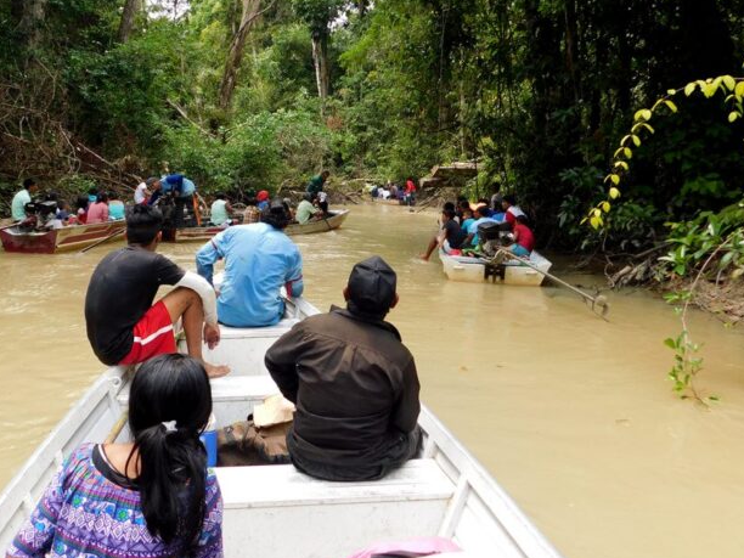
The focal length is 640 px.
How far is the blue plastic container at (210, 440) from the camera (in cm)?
282.0
